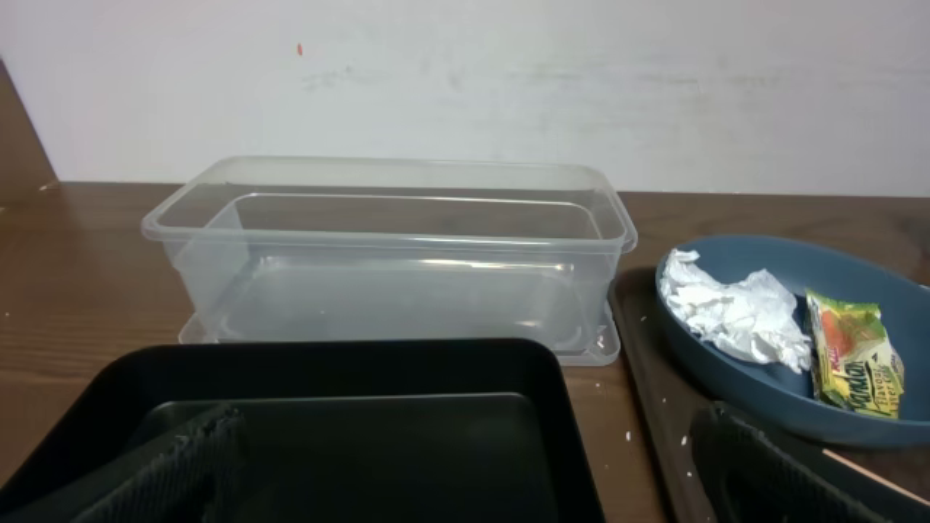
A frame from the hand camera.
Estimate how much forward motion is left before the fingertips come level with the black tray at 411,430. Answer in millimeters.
~146 millimeters.

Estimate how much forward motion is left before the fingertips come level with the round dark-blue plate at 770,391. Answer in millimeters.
~143 millimeters.

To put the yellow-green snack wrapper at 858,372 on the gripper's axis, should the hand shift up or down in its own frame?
Down.

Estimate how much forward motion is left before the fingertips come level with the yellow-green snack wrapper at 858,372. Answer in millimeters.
~179 millimeters.

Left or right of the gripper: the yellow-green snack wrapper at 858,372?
Right.

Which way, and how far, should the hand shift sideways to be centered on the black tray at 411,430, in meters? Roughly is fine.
0.04 meters to the left.

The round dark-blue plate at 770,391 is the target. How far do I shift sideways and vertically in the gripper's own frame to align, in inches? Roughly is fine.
7 inches to the right, 5 inches down.

